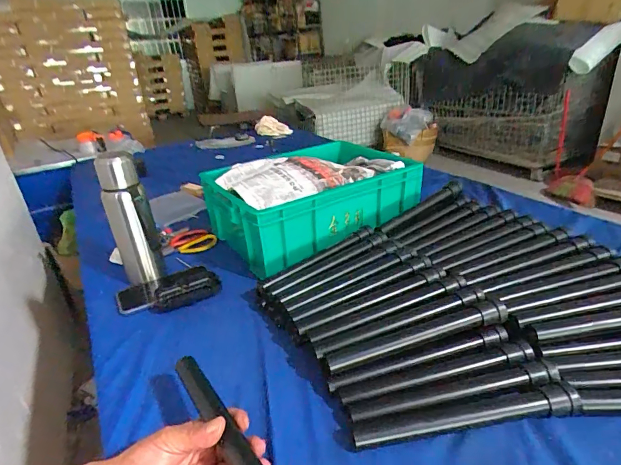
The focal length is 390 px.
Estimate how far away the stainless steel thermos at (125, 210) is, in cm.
69.1
